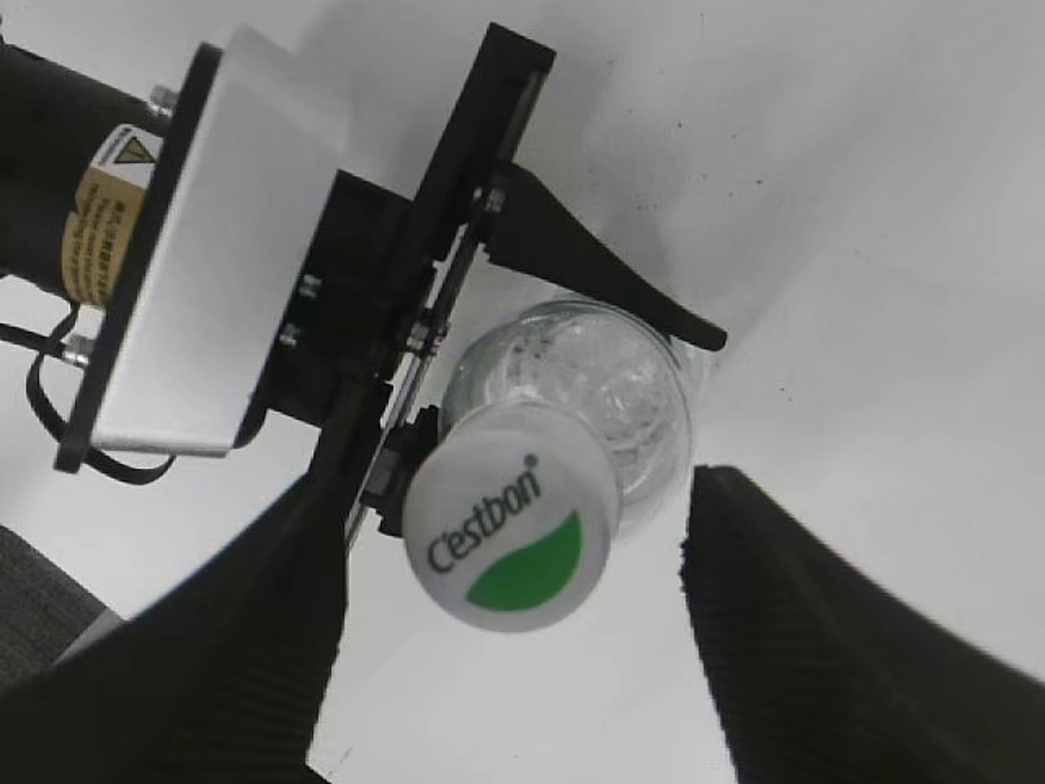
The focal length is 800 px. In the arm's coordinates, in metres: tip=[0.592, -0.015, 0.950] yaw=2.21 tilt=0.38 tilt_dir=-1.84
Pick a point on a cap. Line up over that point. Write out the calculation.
Cap: at (511, 533)
Spot straight below the gripper: (518, 530)
Gap right in the image: about 0.003 m
Gap up in the image: about 0.004 m
Image right, in the arm's axes = (cos(yaw), sin(yaw)) = (cos(2.21), sin(2.21)) = (-0.597, 0.803)
Image up, in the arm's axes = (-sin(yaw), cos(yaw)) = (-0.803, -0.597)
Move = gap right * image right + gap up * image up = 0.003 * (-0.597, 0.803) + 0.004 * (-0.803, -0.597) = (-0.005, 0.000) m
Target = tip + move = (0.592, -0.015) + (-0.005, 0.000) = (0.587, -0.015) m
Distance to move = sqrt((-0.005)^2 + 0.000^2) = 0.005 m
Lined up before moving (within 0.02 m)? 0.005 < 0.02, so yes
